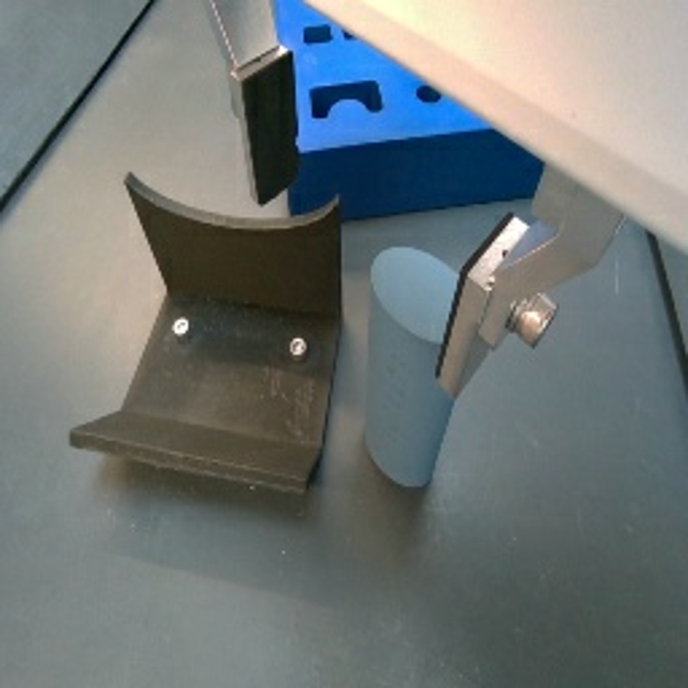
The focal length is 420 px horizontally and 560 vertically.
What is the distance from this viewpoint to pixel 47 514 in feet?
0.734

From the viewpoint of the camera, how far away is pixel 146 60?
0.433 m

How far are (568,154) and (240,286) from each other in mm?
221

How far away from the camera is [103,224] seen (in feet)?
1.061

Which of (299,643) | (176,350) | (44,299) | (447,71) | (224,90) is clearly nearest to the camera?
(447,71)

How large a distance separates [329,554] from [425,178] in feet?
0.664

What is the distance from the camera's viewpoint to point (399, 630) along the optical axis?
0.195 meters

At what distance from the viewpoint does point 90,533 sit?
0.219 m

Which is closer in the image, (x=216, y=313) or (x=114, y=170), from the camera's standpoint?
(x=216, y=313)

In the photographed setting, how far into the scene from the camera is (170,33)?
457 mm

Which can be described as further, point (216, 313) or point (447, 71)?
point (216, 313)

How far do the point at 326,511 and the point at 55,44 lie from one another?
1.378ft

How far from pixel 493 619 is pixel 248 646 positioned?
0.377 feet

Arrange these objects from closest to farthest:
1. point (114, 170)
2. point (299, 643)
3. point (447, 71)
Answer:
point (447, 71), point (299, 643), point (114, 170)

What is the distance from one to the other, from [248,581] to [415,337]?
5.09 inches

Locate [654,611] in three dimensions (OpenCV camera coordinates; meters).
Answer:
(0.149, 0.094, 0.195)

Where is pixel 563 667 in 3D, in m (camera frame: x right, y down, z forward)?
(0.102, 0.109, 0.186)

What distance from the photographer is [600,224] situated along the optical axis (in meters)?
0.080

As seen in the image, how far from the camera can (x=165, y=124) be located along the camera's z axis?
1.249ft

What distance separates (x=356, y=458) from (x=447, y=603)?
0.071 m

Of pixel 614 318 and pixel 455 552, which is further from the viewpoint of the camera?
pixel 614 318

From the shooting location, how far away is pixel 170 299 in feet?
0.914

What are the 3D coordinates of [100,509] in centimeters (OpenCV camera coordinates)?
(-12.7, 6.7, 22.4)
